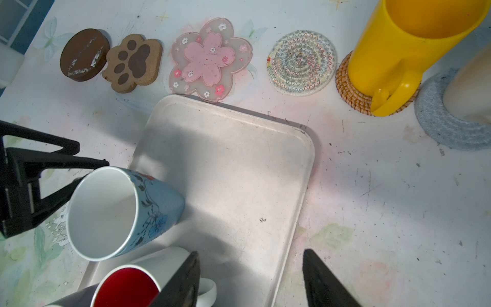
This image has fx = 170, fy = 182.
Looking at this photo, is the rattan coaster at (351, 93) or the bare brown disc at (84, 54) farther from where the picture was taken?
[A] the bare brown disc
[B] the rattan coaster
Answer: [A]
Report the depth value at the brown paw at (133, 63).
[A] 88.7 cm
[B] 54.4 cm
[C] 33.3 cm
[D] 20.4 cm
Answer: [C]
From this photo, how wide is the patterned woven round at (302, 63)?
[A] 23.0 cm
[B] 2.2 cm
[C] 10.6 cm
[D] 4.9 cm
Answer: [C]
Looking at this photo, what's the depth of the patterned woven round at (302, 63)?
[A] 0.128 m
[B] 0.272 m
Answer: [B]
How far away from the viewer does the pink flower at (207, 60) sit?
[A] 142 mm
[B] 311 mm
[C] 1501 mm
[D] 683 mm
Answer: [B]
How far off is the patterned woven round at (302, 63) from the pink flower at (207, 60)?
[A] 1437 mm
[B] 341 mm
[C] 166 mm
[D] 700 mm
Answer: [C]
